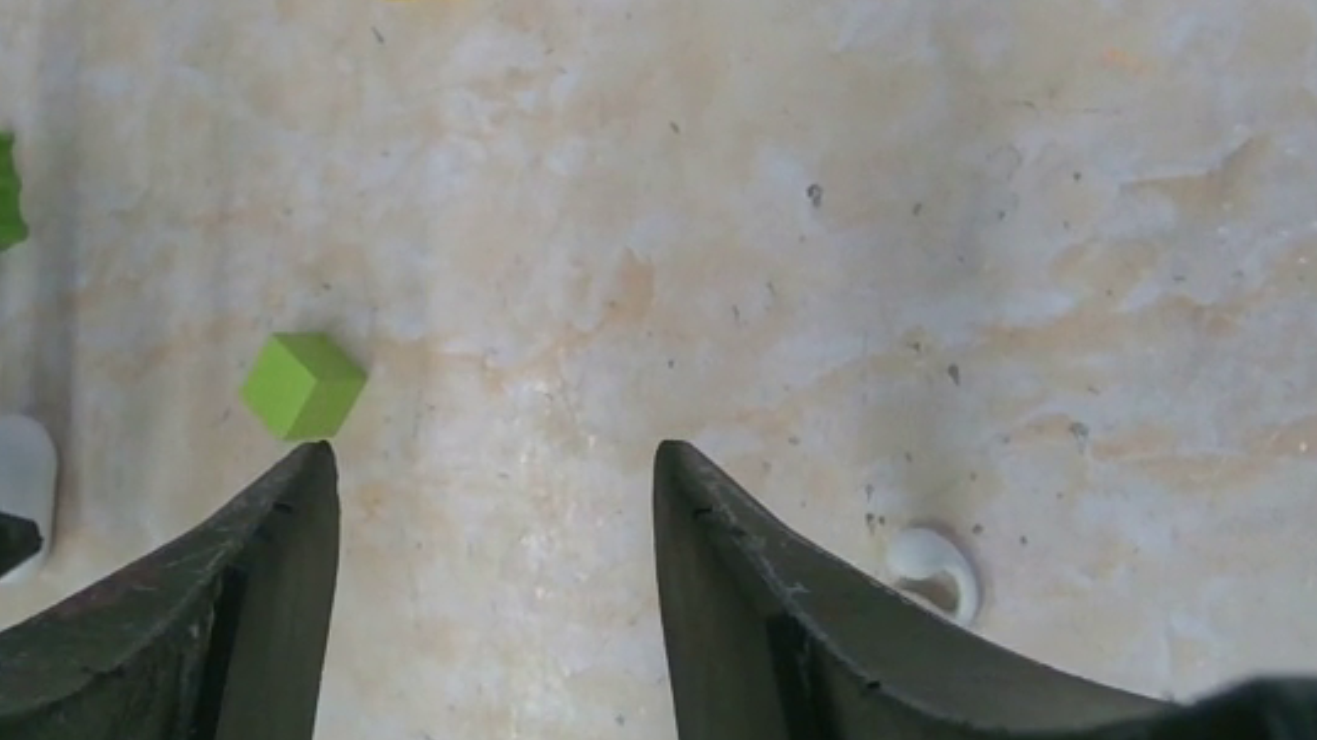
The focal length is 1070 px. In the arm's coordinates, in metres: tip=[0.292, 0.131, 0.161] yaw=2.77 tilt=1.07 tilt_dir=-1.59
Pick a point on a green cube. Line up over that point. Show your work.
Green cube: at (303, 387)
Going straight down, the gripper lands at: (808, 445)
Offset right in the image ~ -0.150 m
Offset up in the image ~ 0.016 m
Image right, in the arm's axes = (cos(yaw), sin(yaw)) = (cos(2.77), sin(2.77)) = (-0.932, 0.363)
Image up, in the arm's axes = (-sin(yaw), cos(yaw)) = (-0.363, -0.932)
Move = offset right * image right + offset up * image up = -0.150 * (-0.932, 0.363) + 0.016 * (-0.363, -0.932) = (0.134, -0.069) m
Goal = tip + move = (0.292, 0.131) + (0.134, -0.069) = (0.426, 0.062) m
Length of the move = sqrt(0.134**2 + (-0.069)**2) = 0.151 m
Lined up already (within 0.02 m)? 0.151 >= 0.02, so no
